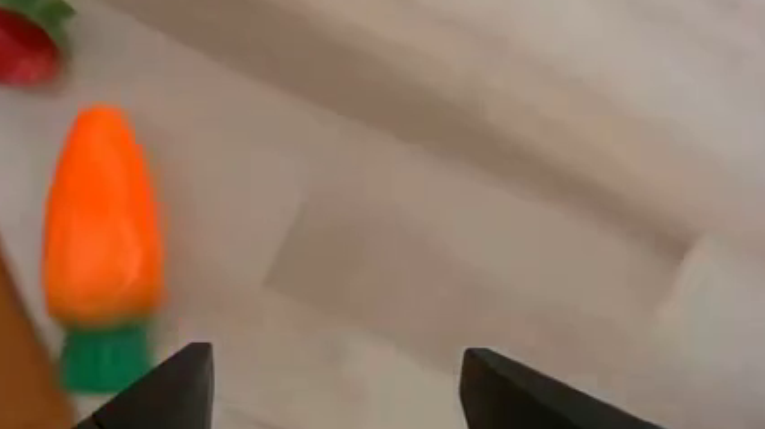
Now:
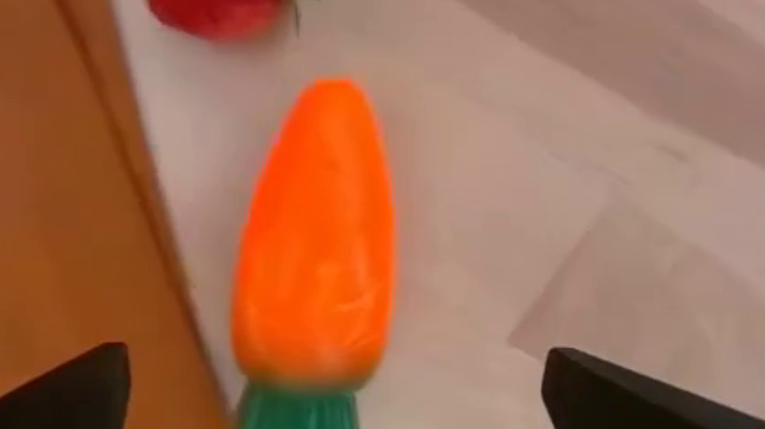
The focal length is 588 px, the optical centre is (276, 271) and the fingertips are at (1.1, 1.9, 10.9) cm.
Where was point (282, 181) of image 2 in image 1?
[65, 179]
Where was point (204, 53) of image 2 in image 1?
[2, 96]
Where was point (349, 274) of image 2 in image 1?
[119, 238]
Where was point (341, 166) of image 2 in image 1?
[106, 164]
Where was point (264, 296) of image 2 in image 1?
[62, 261]
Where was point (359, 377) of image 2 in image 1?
[141, 313]
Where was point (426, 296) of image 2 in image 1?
[199, 261]
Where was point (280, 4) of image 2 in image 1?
[55, 59]
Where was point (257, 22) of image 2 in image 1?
[38, 72]
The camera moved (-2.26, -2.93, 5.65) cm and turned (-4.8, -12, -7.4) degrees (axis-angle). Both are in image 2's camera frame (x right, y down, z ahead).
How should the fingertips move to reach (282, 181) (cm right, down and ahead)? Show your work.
Match in image 1: (65, 179)
Lens distortion: small
Corrected for the turn = (65, 179) rotated by (4.8, 12, 7.4) degrees = (209, 115)
Parallax in x = 209 - 282 = -73 px
Pixels from centre = 209 - 276 = -67 px
Depth = (focal length × move right - pixels from centre × move ahead) / parallax = (588 × (-2.26) - (-67) × 5.65) / (-73) = (-1328.88 - (-378.55)) / (-73) = -950.33 / (-73) = 13.0 cm
Right of the camera = (x - centre x) × depth / focal length = (282 - 276) × 13.0 / 588 = 0.1 cm
Down from the camera = (y - centre y) × depth / focal length = (181 - 271) × 13.0 / 588 = -2.0 cm
Offset = (right, down, depth) - fingertips = (0.1, -2.0, 13.0) - (1.1, 1.9, 10.9) = (-1.0, -3.9, 2.1) cm
Between the fingers? no
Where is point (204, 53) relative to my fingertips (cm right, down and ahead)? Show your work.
Match in image 1: (2, 96)
Lens distortion: small
Corrected for the turn = (2, 96) rotated by (4.8, 12, 7.4) degrees = (161, 30)
Parallax in x = 161 - 204 = -43 px
Pixels from centre = 161 - 276 = -115 px
Depth = (focal length × move right - pixels from centre × move ahead) / parallax = (588 × (-2.26) - (-115) × 5.65) / (-43) = (-1328.88 - (-649.75)) / (-43) = -679.13 / (-43) = 15.8 cm
Right of the camera = (x - centre x) × depth / focal length = (204 - 276) × 15.8 / 588 = -1.9 cm
Down from the camera = (y - centre y) × depth / focal length = (53 - 271) × 15.8 / 588 = -5.9 cm
Offset = (right, down, depth) - fingertips = (-1.9, -5.9, 15.8) - (1.1, 1.9, 10.9) = (-3.0, -7.8, 4.9) cm
Between the fingers? no
